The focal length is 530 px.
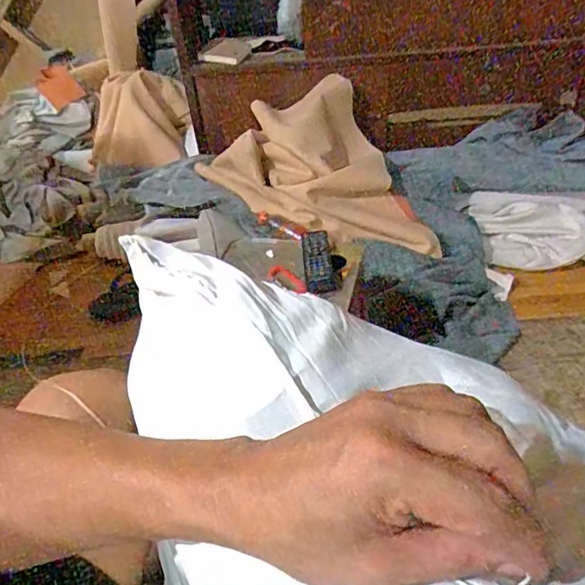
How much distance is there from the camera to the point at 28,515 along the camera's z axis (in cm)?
27.2

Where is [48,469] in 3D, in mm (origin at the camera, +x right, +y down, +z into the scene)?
(-130, 95, 282)

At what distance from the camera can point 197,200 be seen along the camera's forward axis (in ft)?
4.046

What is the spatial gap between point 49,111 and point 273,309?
4.553 ft

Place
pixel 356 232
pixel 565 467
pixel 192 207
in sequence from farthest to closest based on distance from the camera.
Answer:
pixel 192 207, pixel 356 232, pixel 565 467

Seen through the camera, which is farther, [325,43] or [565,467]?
[325,43]

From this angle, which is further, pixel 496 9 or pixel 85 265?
pixel 85 265

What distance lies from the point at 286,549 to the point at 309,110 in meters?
1.082

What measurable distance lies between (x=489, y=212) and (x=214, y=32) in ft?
2.614

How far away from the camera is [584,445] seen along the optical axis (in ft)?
1.053

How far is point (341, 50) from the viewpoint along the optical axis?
4.130 ft

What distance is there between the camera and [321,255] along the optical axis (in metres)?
0.856

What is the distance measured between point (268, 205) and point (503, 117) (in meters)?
0.599

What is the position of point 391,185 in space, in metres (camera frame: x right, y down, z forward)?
(0.204, -0.220, 1.090)

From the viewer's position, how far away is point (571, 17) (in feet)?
3.736

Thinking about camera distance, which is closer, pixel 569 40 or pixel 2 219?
pixel 569 40

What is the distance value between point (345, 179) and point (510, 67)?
1.595 feet

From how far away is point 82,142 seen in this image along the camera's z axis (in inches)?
57.68

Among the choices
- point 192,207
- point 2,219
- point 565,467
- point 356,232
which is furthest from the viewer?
point 2,219

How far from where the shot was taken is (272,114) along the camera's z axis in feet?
3.950

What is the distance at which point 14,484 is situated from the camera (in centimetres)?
28.0

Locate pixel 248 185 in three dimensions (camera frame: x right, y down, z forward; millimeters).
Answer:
(-98, -237, 1171)

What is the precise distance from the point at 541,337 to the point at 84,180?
118.2 centimetres
